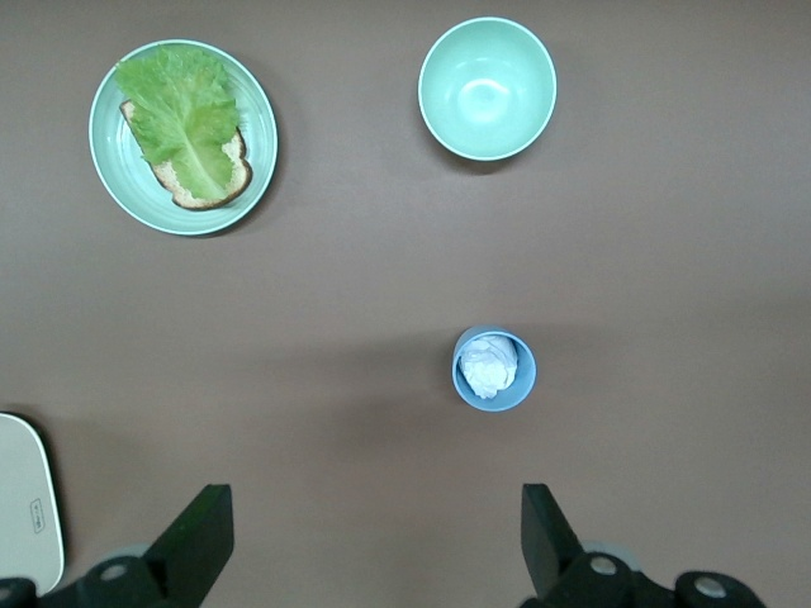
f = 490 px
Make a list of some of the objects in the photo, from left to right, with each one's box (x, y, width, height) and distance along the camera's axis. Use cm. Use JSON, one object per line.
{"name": "white plastic object", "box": [0, 413, 65, 182], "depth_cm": 58.9}
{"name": "mint green plate", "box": [89, 39, 189, 197], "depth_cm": 53.6}
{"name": "green lettuce leaf", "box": [115, 46, 124, 153], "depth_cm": 50.4}
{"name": "bread slice", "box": [120, 100, 132, 110], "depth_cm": 52.7}
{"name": "mint green bowl", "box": [418, 16, 138, 145], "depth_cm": 52.2}
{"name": "blue cup", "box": [451, 326, 86, 86], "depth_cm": 49.0}
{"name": "white crumpled paper", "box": [459, 336, 58, 63], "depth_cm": 50.4}

